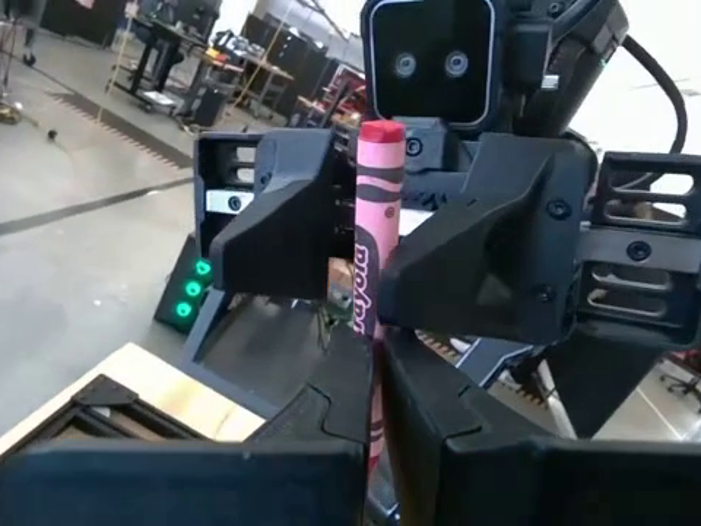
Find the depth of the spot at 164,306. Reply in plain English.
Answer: The estimated depth of the spot at 164,306 from the camera is 215 centimeters.
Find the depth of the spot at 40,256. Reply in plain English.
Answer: The estimated depth of the spot at 40,256 from the camera is 221 centimeters.
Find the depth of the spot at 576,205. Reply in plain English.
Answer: The estimated depth of the spot at 576,205 from the camera is 13 centimeters.
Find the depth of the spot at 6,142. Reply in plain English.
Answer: The estimated depth of the spot at 6,142 from the camera is 305 centimeters.
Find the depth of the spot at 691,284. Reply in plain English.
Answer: The estimated depth of the spot at 691,284 from the camera is 14 centimeters.
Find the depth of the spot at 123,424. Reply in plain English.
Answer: The estimated depth of the spot at 123,424 from the camera is 58 centimeters.
